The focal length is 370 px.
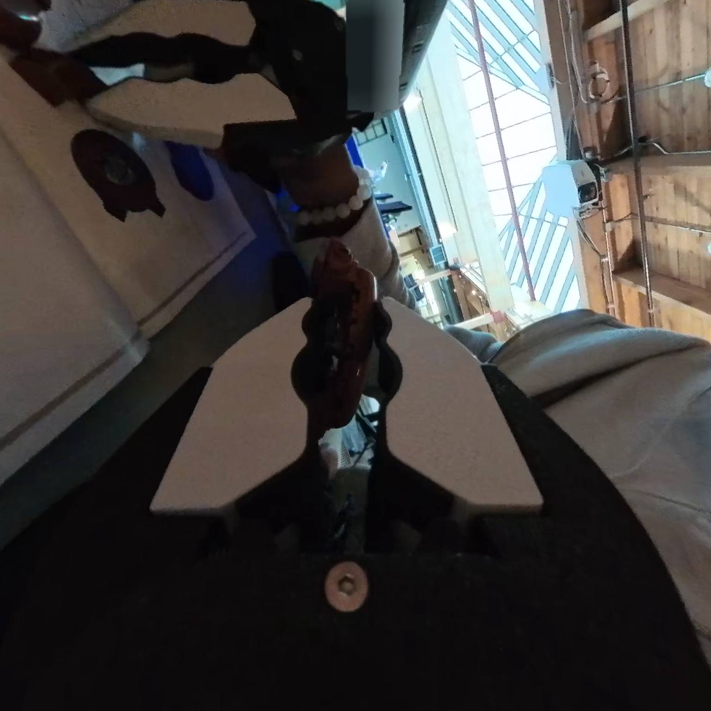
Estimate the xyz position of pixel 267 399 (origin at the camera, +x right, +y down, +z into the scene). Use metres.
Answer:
(-0.020, 0.010, 0.086)

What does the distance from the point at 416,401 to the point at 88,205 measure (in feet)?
0.471

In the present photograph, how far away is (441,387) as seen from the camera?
8.9cm

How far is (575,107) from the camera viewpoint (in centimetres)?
331.7

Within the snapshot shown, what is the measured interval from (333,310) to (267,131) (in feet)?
0.368

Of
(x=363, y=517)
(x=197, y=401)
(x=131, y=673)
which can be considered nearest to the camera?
(x=131, y=673)

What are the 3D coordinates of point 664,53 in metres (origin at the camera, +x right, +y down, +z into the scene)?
(2.385, -2.344, 2.766)

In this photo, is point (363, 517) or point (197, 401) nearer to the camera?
point (197, 401)

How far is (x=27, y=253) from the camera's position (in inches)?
3.96

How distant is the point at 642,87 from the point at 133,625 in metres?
4.502

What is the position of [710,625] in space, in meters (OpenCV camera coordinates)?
(0.159, 0.120, 0.181)

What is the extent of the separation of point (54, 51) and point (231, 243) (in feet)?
0.439

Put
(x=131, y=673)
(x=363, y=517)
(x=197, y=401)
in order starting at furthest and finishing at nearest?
1. (x=363, y=517)
2. (x=197, y=401)
3. (x=131, y=673)

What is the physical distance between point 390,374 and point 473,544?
0.154 ft

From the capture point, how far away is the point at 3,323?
3.58 inches

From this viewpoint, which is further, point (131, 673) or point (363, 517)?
point (363, 517)

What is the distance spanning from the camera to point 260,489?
2.67 inches

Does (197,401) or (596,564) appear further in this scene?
(197,401)

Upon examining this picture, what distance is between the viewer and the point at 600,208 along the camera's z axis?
11.977 feet

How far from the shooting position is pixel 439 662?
0.046m

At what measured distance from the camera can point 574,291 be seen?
4.997 m

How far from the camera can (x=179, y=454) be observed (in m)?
0.073
